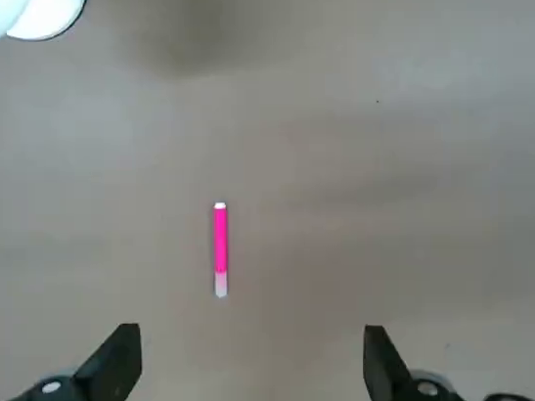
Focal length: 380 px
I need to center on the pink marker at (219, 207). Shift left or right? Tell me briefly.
Left, no doubt.

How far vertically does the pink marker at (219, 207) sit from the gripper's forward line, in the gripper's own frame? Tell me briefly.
Nudge it 0.6 centimeters up.

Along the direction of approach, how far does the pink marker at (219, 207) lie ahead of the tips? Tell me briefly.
Around 35.3 centimeters forward.

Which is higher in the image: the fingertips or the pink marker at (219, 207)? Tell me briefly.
The pink marker at (219, 207) is higher in the image.

